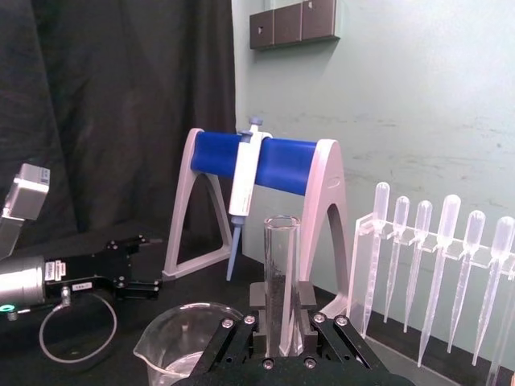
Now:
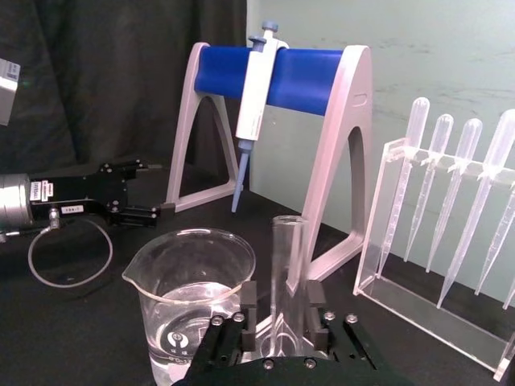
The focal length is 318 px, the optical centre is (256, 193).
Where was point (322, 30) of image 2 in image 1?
[302, 106]
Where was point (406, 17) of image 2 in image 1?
[373, 97]
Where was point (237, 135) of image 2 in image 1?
[230, 212]
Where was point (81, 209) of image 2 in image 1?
[90, 286]
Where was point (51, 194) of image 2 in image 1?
[63, 273]
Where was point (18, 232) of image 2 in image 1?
[29, 310]
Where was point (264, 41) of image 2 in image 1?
[251, 134]
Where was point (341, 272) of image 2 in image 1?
hidden
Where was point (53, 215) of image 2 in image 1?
[65, 293]
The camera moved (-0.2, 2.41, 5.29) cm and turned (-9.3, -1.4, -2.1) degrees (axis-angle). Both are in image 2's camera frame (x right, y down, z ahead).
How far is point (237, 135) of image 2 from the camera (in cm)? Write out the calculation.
In image 1: (230, 212)
Lens distortion: small
Without the rotation = (230, 212) rotated by (9.3, 1.4, 2.1) degrees = (238, 159)
Shift in y = 159 - 135 = 24 px
Pixels from centre = 159 - 193 = -34 px
Depth = (focal length × move down - pixels from centre × move ahead) / shift = (318 × 2.41 - (-34) × 5.29) / 24 = (766.38 - (-179.86)) / 24 = 946.24 / 24 = 39.4 cm
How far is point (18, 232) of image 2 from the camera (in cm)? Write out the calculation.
In image 1: (29, 310)
Lens distortion: small
Without the rotation = (29, 310) rotated by (9.3, 1.4, 2.1) degrees = (47, 245)
Shift in x = 47 - 18 = 29 px
Pixels from centre = 47 - 256 = -209 px
Depth = (focal length × move right - pixels from centre × move ahead) / shift = (318 × (-0.2) - (-209) × 5.29) / 29 = (-63.6 - (-1105.61)) / 29 = 1042.01 / 29 = 35.9 cm
